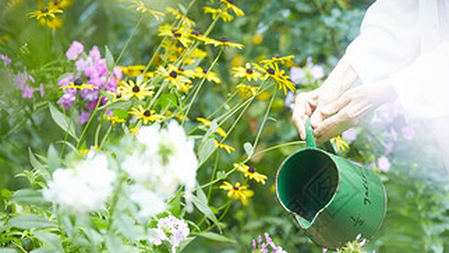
The green watering can at (331,194) is roughly 0.15 m across.
To fit around the white flower at (162,164), the fingers should spread 0.12 m.
From the lens, the blurred foreground flower at (82,185) is about 1.37 m away.
The length of the blurred foreground flower at (82,185) is about 0.09 m.
